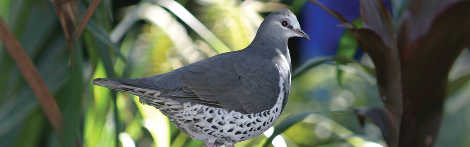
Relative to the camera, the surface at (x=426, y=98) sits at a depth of 544 mm.
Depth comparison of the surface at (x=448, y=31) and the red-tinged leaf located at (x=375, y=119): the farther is the red-tinged leaf located at (x=375, y=119).
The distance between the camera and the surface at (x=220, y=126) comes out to 394 mm.
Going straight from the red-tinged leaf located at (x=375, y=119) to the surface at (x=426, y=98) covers 90 mm.
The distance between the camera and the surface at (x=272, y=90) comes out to 414 mm.
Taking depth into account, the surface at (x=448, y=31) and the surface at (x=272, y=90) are 276 mm apart.
